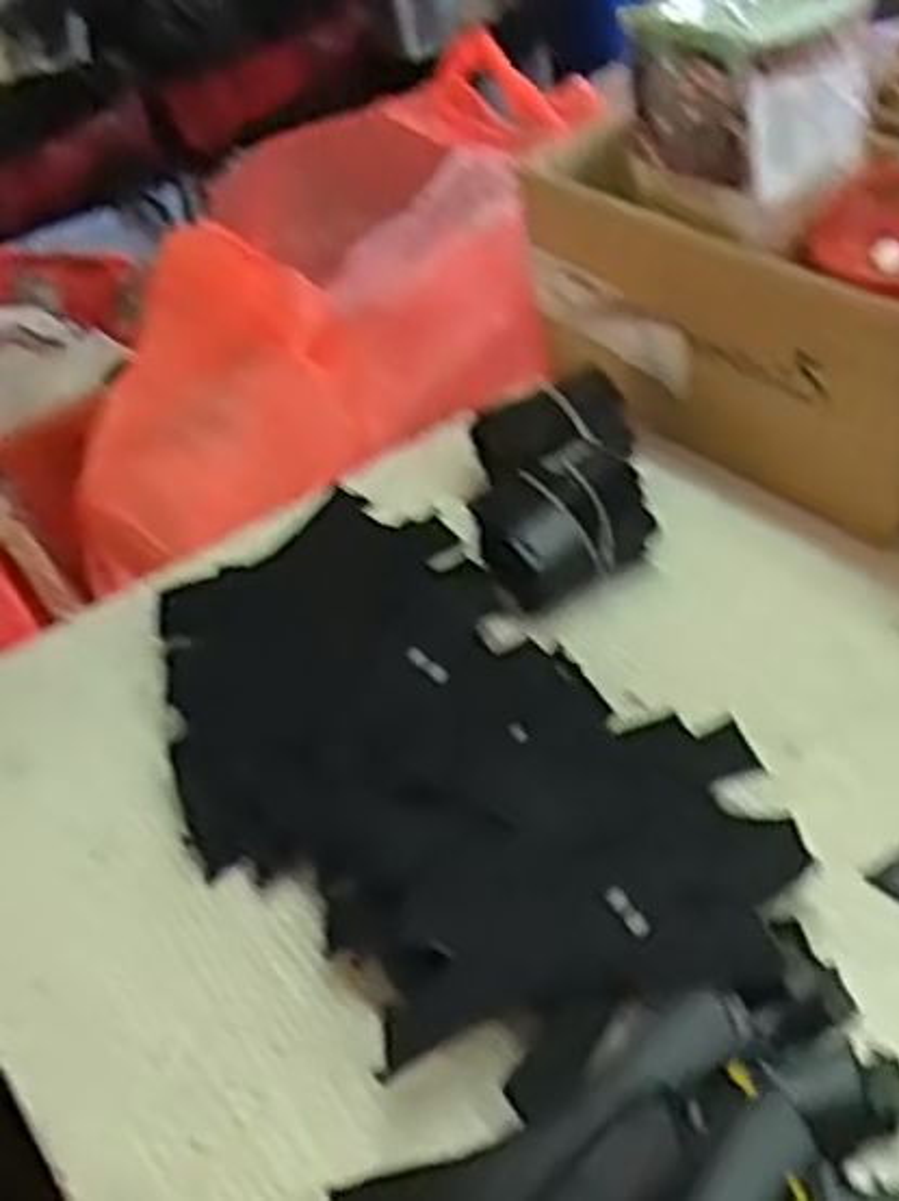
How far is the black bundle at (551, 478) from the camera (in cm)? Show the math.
Opposite edges: (522, 396), (580, 591)
Actual size ≈ 11.2 cm
Size in the image = √((580 - 522)² + (591 - 396)²) = 203 px
Focal length ≈ 1240 px
Distance = focal length · actual size / size in the image = 1240 · 11.2 / 203 = 68.4 cm
